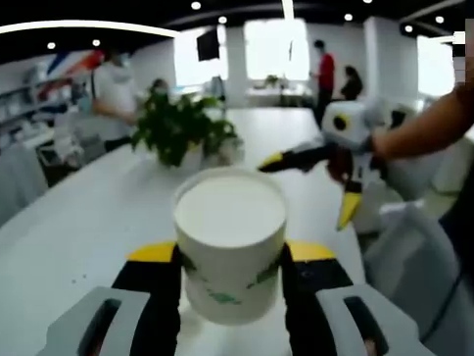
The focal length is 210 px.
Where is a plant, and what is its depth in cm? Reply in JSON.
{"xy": [170, 127], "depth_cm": 65.9}
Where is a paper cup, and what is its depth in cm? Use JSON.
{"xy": [229, 209], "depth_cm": 9.0}
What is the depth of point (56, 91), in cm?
352.4
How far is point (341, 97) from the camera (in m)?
2.46
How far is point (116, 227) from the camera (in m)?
0.52
